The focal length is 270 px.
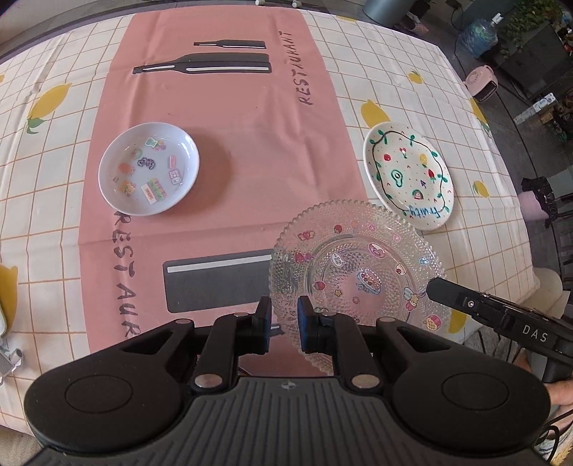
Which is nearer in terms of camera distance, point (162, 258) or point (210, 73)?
point (162, 258)

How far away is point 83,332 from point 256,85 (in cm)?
31.9

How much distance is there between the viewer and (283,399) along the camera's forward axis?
0.180ft

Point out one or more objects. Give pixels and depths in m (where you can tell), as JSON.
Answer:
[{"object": "small white dish", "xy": [149, 169], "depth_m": 0.221}, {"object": "lemon-print checked cloth", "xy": [53, 143]}, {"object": "clear beaded glass plate", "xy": [358, 265]}]

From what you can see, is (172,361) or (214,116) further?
(214,116)

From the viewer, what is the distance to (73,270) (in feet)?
0.60

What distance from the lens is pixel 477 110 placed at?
0.43 meters

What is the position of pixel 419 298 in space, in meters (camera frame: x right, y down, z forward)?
(0.099, 0.044, 0.181)

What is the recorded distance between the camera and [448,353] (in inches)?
2.56

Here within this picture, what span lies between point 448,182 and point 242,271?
0.957 ft

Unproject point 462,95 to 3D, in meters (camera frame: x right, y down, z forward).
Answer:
(0.380, -0.312, 0.426)

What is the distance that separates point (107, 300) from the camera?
18.9 centimetres

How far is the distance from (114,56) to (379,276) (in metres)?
0.41

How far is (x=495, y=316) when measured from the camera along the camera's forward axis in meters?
0.14

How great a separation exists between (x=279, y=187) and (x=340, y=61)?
0.805 feet

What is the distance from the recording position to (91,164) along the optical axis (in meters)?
0.21

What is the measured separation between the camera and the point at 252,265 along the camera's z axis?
0.23m
